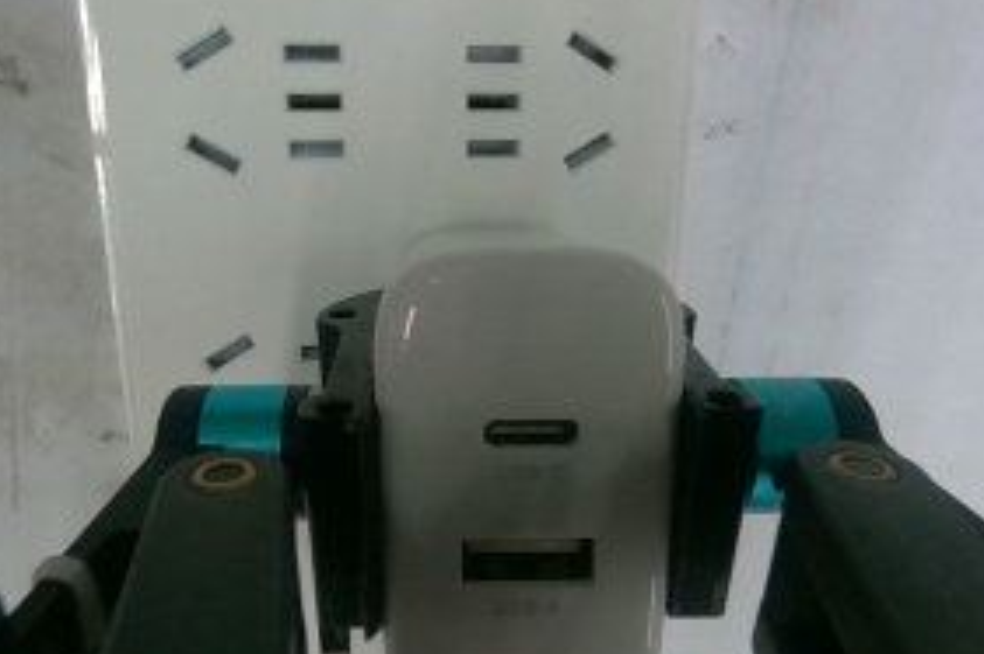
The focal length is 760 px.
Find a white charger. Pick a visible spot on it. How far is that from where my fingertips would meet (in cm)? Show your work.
Where the fingertips would meet: pixel (496, 438), depth ≈ 11.2 cm
White charger: pixel (527, 320), depth ≈ 8.5 cm
Forward = object depth − fingertip depth = 8.5 − 11.2 = -2.7 cm
Right of the fingertips ≈ 0.1 cm
Down from the fingertips ≈ -1.5 cm
Total distance = √(forward² + right² + down²) = √((-2.7)² + 0.1² + (-1.5)²) = 3.1 cm
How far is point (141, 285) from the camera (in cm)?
11.0
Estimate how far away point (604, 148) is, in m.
0.11
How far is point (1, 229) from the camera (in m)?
0.13
